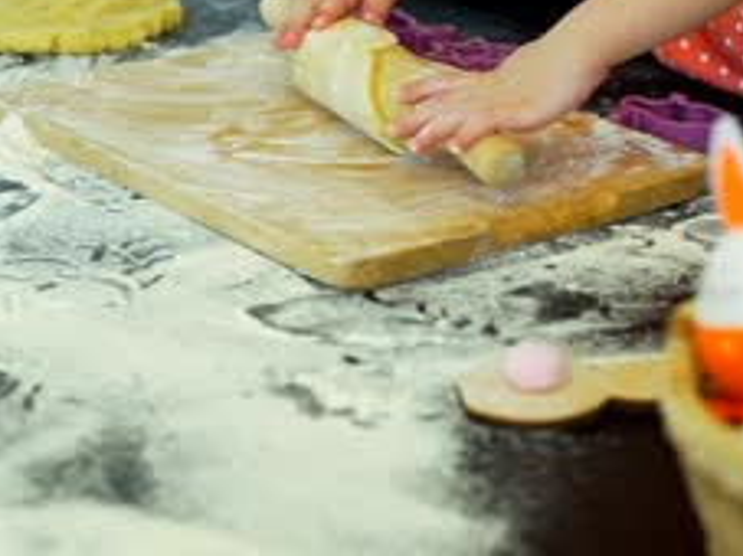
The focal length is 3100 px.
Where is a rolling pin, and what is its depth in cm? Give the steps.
Position in the image: (374, 86)
Edges: (260, 8), (522, 178)
Size in pixels = sqrt((522 - 260)^2 + (178 - 8)^2) = 312 px
Real size: about 17.2 cm
Distance = focal length * real size / size in pixels = 3100 * 17.2 / 312 = 170.9 cm
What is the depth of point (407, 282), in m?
1.53
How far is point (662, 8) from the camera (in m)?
1.61
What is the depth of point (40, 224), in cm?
160.5
